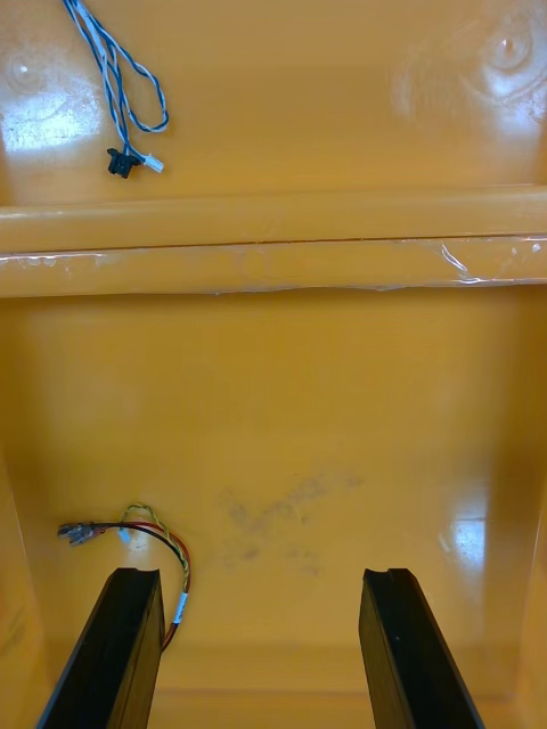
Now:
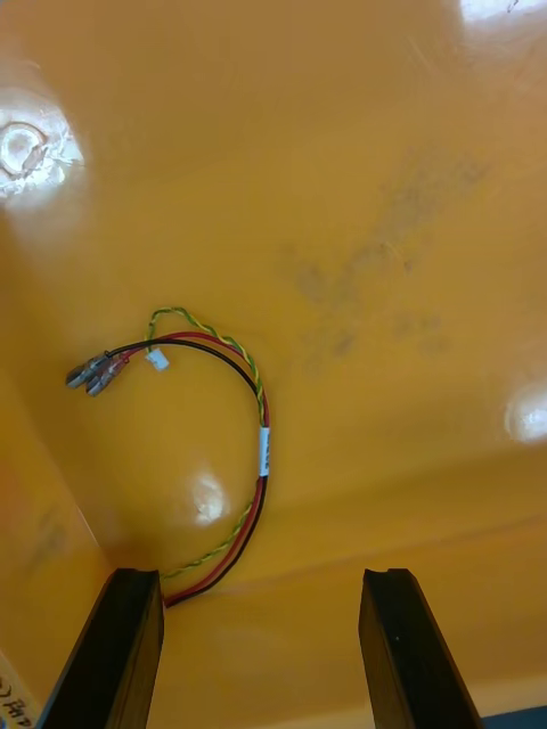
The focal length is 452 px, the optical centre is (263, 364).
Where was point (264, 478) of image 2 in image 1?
[176, 625]
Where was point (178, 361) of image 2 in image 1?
[137, 540]
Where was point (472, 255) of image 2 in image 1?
[345, 524]
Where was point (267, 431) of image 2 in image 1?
[186, 595]
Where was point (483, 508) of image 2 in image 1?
[326, 678]
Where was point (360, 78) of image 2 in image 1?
[295, 413]
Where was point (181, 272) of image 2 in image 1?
[154, 488]
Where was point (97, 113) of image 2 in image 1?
[126, 389]
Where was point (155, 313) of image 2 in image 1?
[130, 506]
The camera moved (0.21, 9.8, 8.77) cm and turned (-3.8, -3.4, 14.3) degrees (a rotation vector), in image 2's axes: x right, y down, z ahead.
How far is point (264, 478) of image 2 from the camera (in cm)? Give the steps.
Same point in image 1: (176, 625)
Lens distortion: small
With the camera's turn undone = (176, 625) rotated by (3.8, 3.4, -14.3) degrees = (266, 595)
Parallax in y = 595 - 478 = 117 px
Pixels from centre = 595 - 364 = 231 px
Depth = (focal length * move down - pixels from centre * move ahead) / parallax = (452 * 9.8 - 231 * 8.77) / 117 = (4429.6 - 2025.87) / 117 = 2403.73 / 117 = 20.5 cm
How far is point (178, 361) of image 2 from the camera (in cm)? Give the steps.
Same point in image 1: (137, 540)
Lens distortion: small
With the camera's turn undone = (137, 540) rotated by (3.8, 3.4, -14.3) degrees = (210, 526)
Parallax in y = 526 - 361 = 165 px
Pixels from centre = 526 - 364 = 162 px
Depth = (focal length * move down - pixels from centre * move ahead) / parallax = (452 * 9.8 - 162 * 8.77) / 165 = (4429.6 - 1420.74) / 165 = 3008.86 / 165 = 18.2 cm
